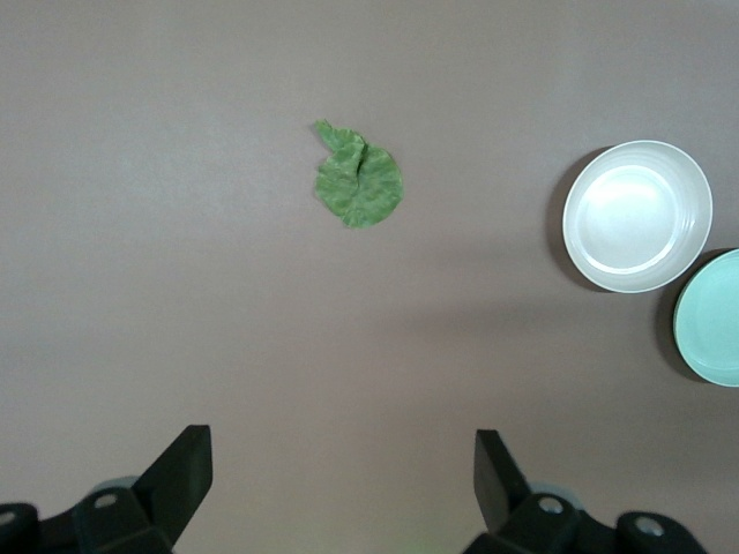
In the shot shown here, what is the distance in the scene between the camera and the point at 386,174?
0.582m

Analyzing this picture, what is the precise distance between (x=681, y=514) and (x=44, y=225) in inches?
39.49

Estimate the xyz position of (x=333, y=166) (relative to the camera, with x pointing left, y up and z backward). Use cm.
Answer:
(5.1, 14.8, -57.5)

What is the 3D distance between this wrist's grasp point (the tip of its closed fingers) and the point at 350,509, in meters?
0.569

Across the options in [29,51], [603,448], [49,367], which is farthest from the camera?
[603,448]

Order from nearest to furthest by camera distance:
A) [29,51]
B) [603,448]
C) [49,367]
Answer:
[29,51] < [49,367] < [603,448]

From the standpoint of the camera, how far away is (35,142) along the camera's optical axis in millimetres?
567

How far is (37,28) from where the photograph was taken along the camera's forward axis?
0.546 meters

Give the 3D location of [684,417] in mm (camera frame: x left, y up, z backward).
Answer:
(-457, -199, -651)

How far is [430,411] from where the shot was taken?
0.640 m

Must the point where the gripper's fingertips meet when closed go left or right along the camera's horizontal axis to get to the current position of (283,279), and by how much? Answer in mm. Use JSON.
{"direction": "left", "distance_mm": 111}

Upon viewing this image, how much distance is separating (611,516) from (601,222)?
447 millimetres

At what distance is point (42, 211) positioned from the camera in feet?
1.908

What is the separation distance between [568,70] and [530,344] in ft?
1.196

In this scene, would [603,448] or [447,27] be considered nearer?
[447,27]

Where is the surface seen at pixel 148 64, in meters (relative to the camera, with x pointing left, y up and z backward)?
(0.282, 0.273, -0.556)

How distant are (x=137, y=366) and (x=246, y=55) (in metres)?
0.440

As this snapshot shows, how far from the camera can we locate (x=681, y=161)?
1.860 ft

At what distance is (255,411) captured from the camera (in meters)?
0.633

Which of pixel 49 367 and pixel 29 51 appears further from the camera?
pixel 49 367

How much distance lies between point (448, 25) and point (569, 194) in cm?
26.2

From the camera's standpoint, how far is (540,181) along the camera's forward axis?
0.591 meters

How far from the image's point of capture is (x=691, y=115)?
581mm

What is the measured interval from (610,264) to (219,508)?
0.655m

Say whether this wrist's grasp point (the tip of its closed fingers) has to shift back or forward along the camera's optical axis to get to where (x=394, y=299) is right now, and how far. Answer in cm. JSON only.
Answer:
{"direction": "forward", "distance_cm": 44.9}

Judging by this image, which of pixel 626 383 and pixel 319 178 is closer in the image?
pixel 319 178

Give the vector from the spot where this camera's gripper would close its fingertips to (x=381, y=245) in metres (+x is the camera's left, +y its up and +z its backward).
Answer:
(-0.022, 0.111, -0.436)
